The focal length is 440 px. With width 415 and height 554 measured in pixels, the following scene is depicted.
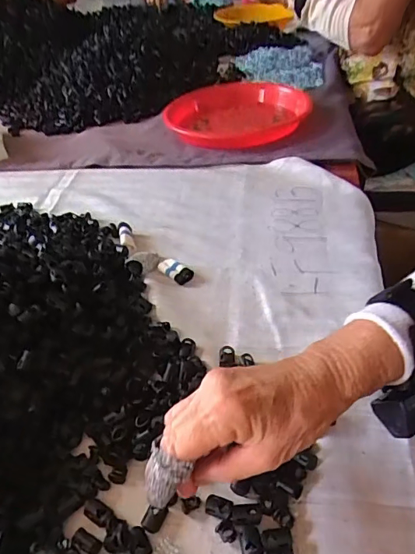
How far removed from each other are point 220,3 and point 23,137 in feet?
1.73

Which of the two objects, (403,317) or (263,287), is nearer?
(403,317)

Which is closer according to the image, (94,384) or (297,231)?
(94,384)

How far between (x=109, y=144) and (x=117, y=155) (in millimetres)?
41

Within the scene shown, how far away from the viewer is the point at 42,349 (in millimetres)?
376

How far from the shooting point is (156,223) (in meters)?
0.59

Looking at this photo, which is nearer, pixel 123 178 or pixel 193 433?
pixel 193 433

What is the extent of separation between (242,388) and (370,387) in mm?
81

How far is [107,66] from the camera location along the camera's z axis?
2.966 feet

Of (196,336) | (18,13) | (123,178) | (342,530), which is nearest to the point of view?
(342,530)

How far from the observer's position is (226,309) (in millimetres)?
454

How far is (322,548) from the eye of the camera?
263mm

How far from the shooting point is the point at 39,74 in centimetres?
100.8

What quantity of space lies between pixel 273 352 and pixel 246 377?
0.470ft

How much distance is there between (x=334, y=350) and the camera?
27.6 centimetres

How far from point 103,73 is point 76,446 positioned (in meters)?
0.76

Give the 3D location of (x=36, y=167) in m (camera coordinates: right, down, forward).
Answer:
(-0.277, -0.171, 0.758)

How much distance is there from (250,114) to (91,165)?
0.27 metres

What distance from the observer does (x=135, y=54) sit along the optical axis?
34.59 inches

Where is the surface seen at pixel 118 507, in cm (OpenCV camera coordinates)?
(-6.5, 16.8, 30.3)

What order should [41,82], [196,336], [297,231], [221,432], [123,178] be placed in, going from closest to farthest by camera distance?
[221,432]
[196,336]
[297,231]
[123,178]
[41,82]

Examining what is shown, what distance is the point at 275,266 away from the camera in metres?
0.50

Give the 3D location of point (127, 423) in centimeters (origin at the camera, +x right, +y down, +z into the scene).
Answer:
(-6.4, 11.7, 33.9)
